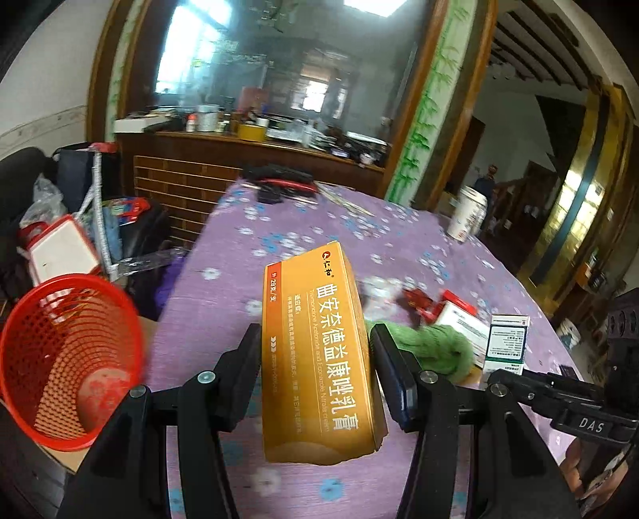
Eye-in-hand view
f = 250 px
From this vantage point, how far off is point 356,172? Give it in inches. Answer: 35.4
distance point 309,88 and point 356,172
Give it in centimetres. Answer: 42.8
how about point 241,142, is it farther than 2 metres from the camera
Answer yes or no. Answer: No.
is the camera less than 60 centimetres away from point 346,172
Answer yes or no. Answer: No.
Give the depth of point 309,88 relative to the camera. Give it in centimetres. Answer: 82.9
